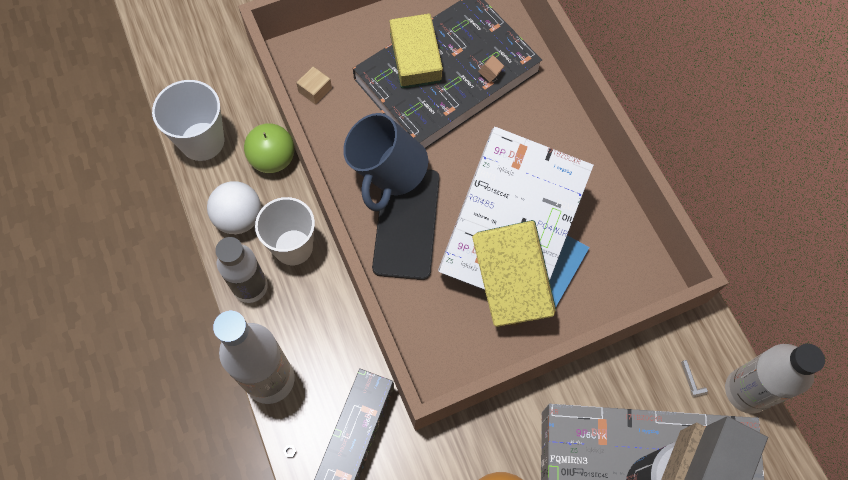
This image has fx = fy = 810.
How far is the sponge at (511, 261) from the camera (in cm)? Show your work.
True size ~ 11.4 cm
Edges: (503, 226), (525, 321)
Size in the image = sqrt((525 - 503)**2 + (321 - 226)**2) = 98 px
Depth = focal length * true size / size in the image = 810 * 11.4 / 98 = 94.2 cm
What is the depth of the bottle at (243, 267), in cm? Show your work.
True size ~ 4.3 cm
Edges: (223, 278), (257, 261)
Size in the image = sqrt((257 - 223)**2 + (278 - 261)**2) = 38 px
Depth = focal length * true size / size in the image = 810 * 4.3 / 38 = 91.7 cm
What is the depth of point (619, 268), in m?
1.030
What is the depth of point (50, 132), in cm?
194.7
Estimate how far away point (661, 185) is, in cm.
99.5
